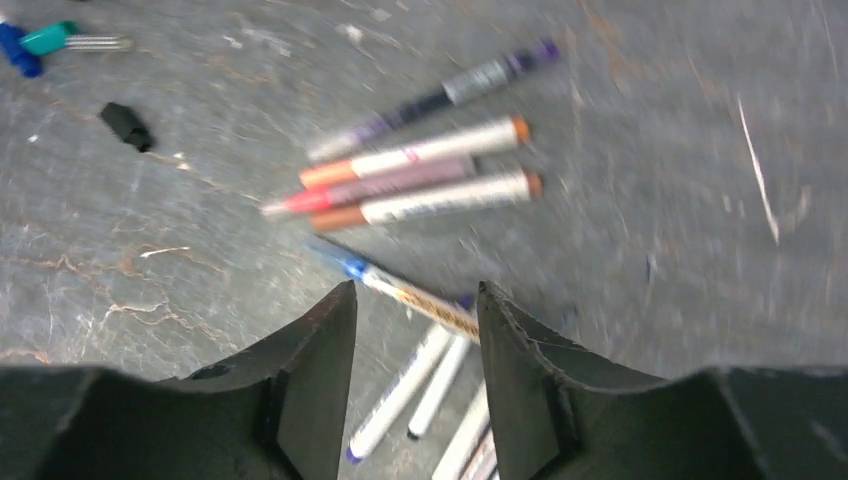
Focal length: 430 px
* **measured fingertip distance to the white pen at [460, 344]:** 88 mm
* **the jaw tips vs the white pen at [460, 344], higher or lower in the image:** higher
